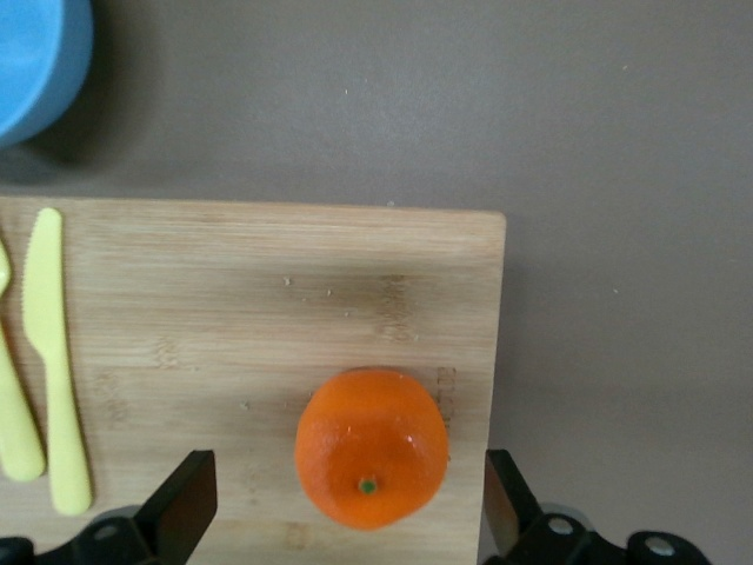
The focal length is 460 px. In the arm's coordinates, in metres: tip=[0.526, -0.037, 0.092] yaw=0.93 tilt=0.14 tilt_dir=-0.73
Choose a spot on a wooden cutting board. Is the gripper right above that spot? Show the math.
Wooden cutting board: at (237, 331)
Where the gripper would land: (358, 403)
Offset right in the picture ≈ -0.067 m
Offset up in the picture ≈ 0.021 m
Picture right, in the arm's axes = (cos(yaw), sin(yaw)) = (cos(0.93), sin(0.93)) = (0.598, 0.802)
Picture up, in the arm's axes = (-sin(yaw), cos(yaw)) = (-0.802, 0.598)
Move = offset right × picture right + offset up × picture up = -0.067 × (0.598, 0.802) + 0.021 × (-0.802, 0.598) = (-0.057, -0.041) m
New position = tip + move = (0.526, -0.037) + (-0.057, -0.041) = (0.469, -0.078) m
Distance to move = √((-0.057)² + (-0.041)²) = 0.070 m
Lined up (within 0.02 m)? 0.070 ≥ 0.02, so no
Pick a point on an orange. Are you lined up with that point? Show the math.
Orange: at (373, 447)
Where the gripper would land: (358, 403)
Offset right in the picture ≈ 0.007 m
Offset up in the picture ≈ -0.015 m
Picture right, in the arm's axes = (cos(yaw), sin(yaw)) = (cos(0.93), sin(0.93)) = (0.598, 0.802)
Picture up, in the arm's axes = (-sin(yaw), cos(yaw)) = (-0.802, 0.598)
Move = offset right × picture right + offset up × picture up = 0.007 × (0.598, 0.802) + (-0.015) × (-0.802, 0.598) = (0.016, -0.003) m
New position = tip + move = (0.526, -0.037) + (0.016, -0.003) = (0.542, -0.040) m
Distance to move = √(0.016² + (-0.003)²) = 0.016 m
Lined up (within 0.02 m)? 0.016 < 0.02, so yes
